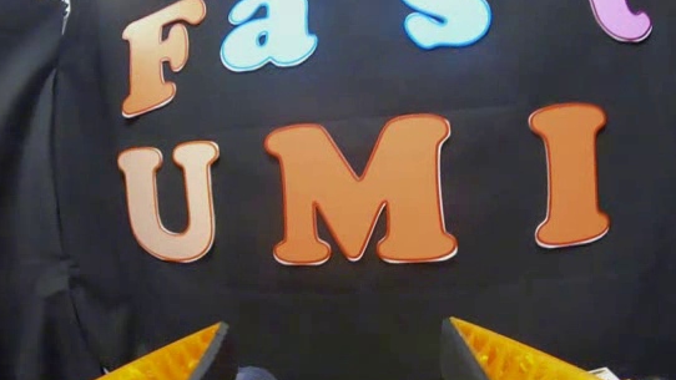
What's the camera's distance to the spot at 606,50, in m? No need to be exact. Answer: 0.69 m
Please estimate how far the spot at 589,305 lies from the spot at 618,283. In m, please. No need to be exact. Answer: 0.08 m
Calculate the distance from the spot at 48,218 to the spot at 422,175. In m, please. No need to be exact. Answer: 1.02 m
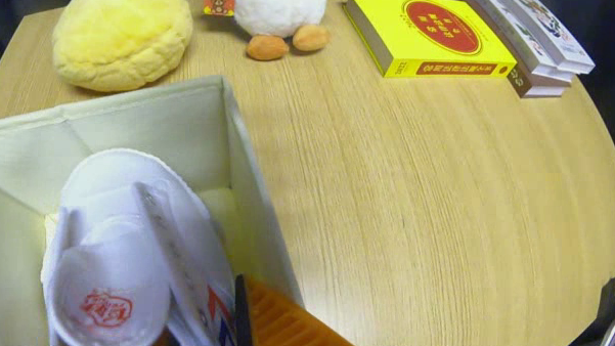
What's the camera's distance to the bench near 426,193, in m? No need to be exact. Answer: 0.35 m
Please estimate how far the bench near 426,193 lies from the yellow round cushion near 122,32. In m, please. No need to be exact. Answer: 0.36 m
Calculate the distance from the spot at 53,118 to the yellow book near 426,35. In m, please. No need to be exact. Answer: 0.46 m
